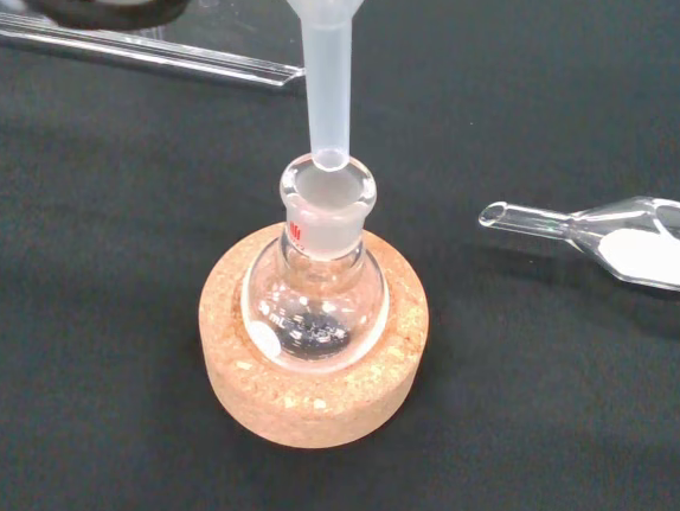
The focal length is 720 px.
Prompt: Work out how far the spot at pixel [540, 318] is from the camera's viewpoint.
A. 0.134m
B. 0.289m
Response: B. 0.289m

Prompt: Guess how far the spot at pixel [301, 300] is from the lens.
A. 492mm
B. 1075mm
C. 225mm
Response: C. 225mm

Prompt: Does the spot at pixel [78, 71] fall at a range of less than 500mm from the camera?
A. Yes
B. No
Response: A. Yes

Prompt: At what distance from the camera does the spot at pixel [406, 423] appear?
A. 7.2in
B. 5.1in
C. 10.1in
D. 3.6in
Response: C. 10.1in

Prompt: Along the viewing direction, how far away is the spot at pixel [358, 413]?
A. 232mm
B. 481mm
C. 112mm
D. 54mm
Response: A. 232mm

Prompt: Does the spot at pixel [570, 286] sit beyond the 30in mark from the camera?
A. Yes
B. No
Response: B. No

